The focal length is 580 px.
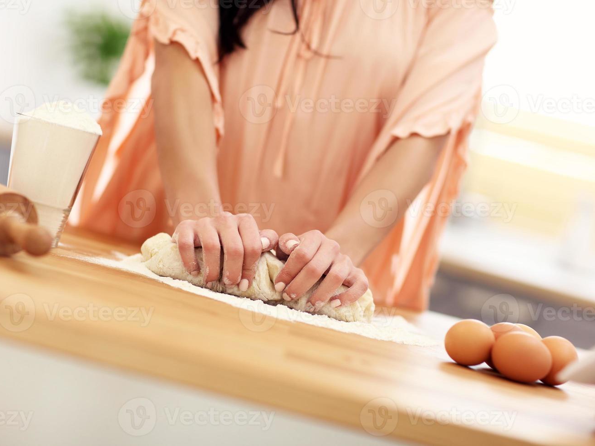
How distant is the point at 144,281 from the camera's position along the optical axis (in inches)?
23.0

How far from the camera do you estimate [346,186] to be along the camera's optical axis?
124 centimetres

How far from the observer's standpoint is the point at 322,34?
3.92 feet

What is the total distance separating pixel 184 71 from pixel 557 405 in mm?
786

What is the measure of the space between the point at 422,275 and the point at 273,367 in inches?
40.7

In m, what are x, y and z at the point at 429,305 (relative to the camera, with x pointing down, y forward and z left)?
(0.37, 2.62, -0.59)

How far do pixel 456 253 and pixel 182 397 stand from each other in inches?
90.0

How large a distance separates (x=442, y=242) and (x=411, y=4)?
1768mm

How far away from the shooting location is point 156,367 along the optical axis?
1.02 feet

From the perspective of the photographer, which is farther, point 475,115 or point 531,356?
point 475,115

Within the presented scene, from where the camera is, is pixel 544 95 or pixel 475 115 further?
pixel 544 95

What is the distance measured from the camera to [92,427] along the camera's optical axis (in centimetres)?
42

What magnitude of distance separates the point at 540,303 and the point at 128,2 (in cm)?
340

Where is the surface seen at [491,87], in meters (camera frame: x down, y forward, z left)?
(-0.68, 2.91, -0.97)

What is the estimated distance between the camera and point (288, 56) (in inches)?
46.8

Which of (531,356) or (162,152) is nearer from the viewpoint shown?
(531,356)

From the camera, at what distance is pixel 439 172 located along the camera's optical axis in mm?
1296

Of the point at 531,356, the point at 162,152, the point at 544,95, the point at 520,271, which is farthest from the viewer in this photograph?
the point at 544,95

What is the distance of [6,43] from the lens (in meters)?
3.66

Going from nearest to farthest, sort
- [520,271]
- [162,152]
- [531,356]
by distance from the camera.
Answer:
[531,356], [162,152], [520,271]

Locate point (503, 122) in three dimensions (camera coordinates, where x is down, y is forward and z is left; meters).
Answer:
(-0.61, 3.55, -1.26)

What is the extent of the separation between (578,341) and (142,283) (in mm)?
2434

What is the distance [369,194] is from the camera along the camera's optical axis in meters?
1.00
